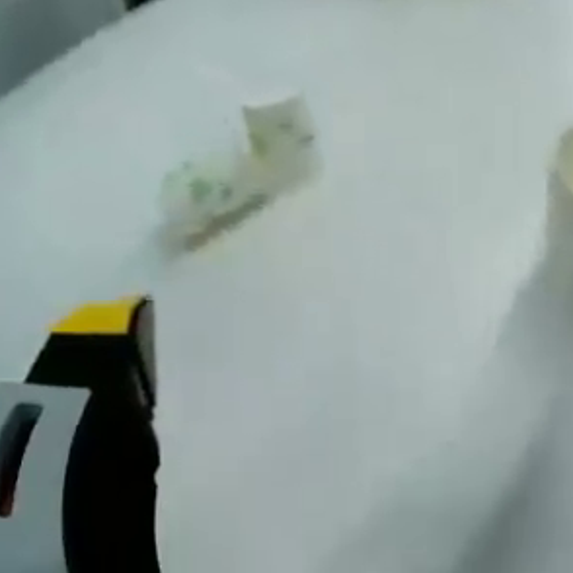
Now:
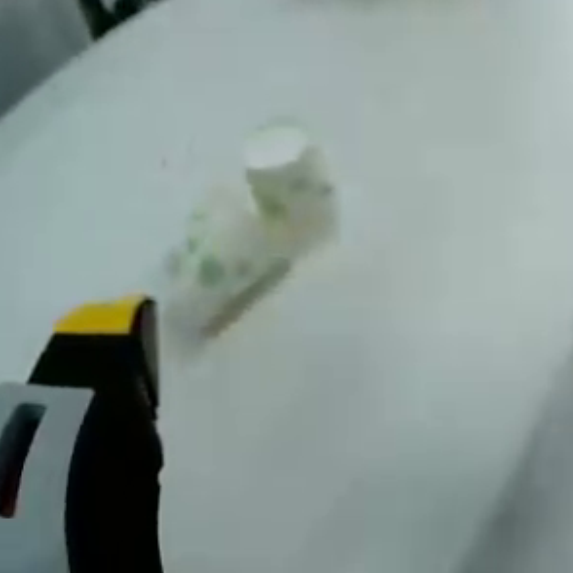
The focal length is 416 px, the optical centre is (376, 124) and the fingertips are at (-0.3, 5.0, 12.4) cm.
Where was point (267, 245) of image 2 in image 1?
[251, 178]
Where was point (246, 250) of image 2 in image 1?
[232, 178]
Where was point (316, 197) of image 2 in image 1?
[300, 144]
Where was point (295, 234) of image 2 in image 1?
[276, 172]
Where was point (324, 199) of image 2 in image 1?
[307, 146]
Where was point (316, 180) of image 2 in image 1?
[301, 129]
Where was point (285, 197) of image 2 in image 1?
[269, 136]
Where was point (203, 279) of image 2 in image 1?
[191, 197]
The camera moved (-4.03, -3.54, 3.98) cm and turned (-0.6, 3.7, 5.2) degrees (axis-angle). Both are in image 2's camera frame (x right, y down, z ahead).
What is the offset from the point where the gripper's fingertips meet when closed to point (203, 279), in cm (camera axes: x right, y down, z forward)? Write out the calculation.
In image 1: (191, 197)
Lens distortion: too large to triangulate
Depth by eye ≈ 23.7 cm
Right of the camera ≈ -11.1 cm
Down from the camera ≈ 10.0 cm
Offset = (right, down, depth) - fingertips = (-11.1, 10.0, 23.7) - (-0.3, 5.0, 12.4) = (-10.8, 5.0, 11.3) cm
Is that point where the fingertips would close? no
